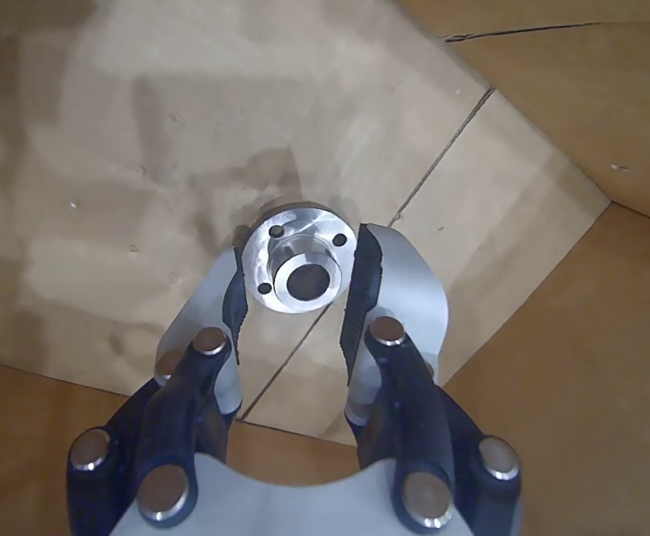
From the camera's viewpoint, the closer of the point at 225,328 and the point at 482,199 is the point at 225,328.
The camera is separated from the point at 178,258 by 6 inches.
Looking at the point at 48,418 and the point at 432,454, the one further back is the point at 48,418.
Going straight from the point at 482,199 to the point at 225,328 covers 6 inches.
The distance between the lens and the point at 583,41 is 3 inches.
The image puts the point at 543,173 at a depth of 7 inches.
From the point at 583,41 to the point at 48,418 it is 9 inches.
